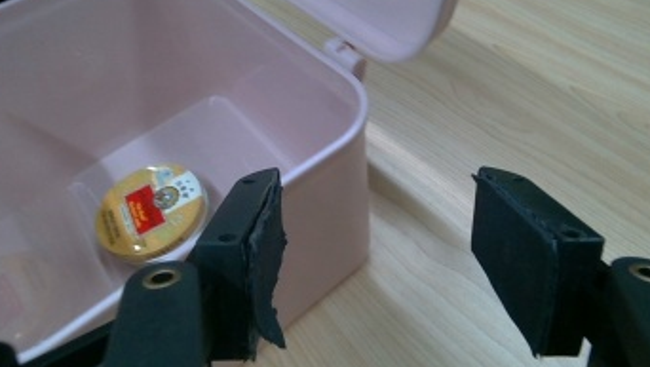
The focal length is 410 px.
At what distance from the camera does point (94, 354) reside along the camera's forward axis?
0.218 feet

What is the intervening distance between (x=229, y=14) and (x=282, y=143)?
9.8 centimetres

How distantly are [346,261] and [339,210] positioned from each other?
5.6 cm

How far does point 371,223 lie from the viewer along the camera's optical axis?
0.27 meters

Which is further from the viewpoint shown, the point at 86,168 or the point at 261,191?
the point at 86,168

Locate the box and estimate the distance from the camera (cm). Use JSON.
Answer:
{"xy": [322, 160], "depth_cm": 15.0}

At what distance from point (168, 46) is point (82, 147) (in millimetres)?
99

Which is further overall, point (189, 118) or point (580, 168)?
point (189, 118)

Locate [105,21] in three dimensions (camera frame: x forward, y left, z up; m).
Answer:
(0.272, 0.144, 0.106)

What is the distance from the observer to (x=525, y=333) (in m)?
0.08

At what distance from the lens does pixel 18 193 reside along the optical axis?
0.29m

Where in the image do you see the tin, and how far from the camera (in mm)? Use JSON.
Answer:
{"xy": [149, 213], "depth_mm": 268}

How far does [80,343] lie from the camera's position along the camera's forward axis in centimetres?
6.6

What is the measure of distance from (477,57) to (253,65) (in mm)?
200

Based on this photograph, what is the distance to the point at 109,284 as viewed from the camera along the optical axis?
26.9 cm

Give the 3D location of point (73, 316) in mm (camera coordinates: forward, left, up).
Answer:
(259, 152, -80)

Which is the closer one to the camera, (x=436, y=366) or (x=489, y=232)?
(x=489, y=232)

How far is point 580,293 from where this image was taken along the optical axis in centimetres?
7.0

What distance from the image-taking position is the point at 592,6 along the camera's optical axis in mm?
366
